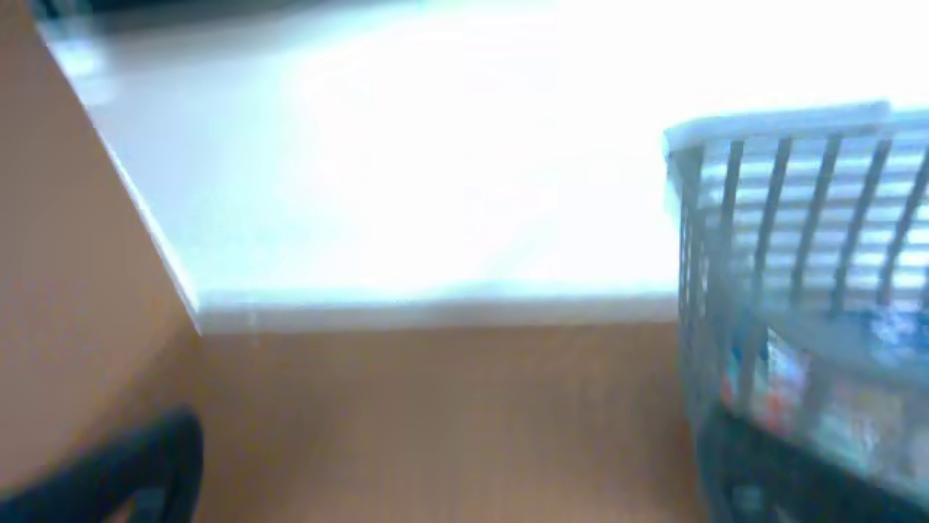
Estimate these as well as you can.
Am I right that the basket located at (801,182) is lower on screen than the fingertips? No.
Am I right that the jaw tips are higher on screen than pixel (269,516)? Yes.
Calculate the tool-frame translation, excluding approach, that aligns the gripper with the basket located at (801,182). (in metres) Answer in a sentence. To center the basket located at (801,182) on the tool axis, the gripper moves 0.29m to the right and 0.04m down.
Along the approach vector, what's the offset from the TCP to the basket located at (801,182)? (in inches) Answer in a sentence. The axial distance from the jaws to the basket located at (801,182) is 13in.
